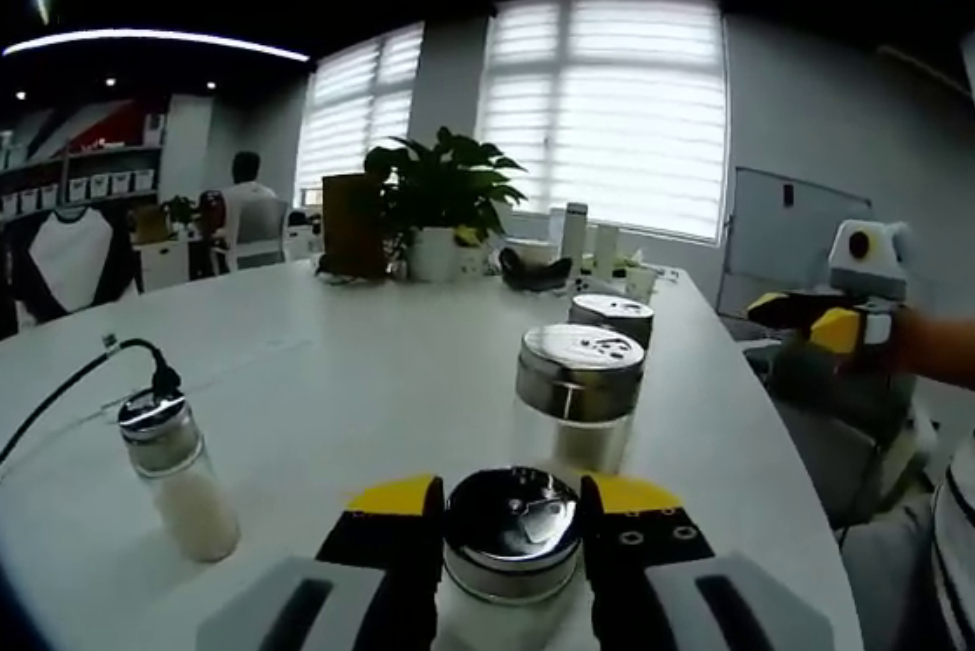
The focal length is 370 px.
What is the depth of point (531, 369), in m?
0.139
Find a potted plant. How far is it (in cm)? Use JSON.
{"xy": [447, 185], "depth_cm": 78.5}
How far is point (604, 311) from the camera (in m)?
0.209
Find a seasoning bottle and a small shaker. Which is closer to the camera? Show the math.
Seasoning bottle: at (579, 372), depth ~ 12.9 cm
Small shaker: at (618, 313), depth ~ 20.8 cm
Depths: 12.9 < 20.8
Closer to the camera: seasoning bottle
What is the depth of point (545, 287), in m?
0.799
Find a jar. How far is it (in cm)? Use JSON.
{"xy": [510, 526], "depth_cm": 9.4}
